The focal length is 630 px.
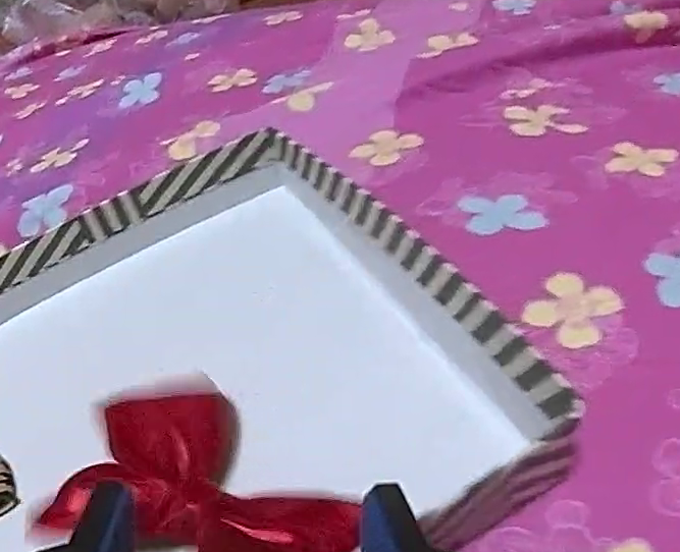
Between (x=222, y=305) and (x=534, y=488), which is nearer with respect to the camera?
(x=534, y=488)

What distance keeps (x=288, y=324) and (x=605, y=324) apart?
132 millimetres

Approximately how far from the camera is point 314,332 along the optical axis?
255 millimetres

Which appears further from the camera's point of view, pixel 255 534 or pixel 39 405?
pixel 39 405

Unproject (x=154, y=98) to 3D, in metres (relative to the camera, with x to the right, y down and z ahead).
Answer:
(-0.156, -0.157, 0.509)

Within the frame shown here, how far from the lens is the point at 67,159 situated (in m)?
0.458

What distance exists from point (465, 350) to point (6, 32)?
850 millimetres

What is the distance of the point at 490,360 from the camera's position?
0.203 metres

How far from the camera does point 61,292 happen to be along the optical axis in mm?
310

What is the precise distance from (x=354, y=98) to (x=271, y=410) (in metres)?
0.240

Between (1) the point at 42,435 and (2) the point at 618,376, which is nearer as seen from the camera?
(2) the point at 618,376

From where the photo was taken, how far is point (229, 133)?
380 mm

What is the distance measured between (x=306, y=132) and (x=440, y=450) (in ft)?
0.797

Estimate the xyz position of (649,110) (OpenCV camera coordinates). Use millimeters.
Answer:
(199, -107, 352)

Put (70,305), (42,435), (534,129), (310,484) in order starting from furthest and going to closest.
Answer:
(534,129) → (70,305) → (42,435) → (310,484)

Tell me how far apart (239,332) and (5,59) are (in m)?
0.725

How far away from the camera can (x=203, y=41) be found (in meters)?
0.617

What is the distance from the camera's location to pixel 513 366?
19.1 centimetres

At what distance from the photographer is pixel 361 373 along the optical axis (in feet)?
0.771

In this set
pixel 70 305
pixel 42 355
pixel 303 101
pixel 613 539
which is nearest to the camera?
pixel 613 539

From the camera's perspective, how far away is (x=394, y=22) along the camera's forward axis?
1.715 ft

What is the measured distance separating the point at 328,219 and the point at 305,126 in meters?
0.112

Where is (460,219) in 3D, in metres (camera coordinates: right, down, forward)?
(0.059, -0.028, 0.300)
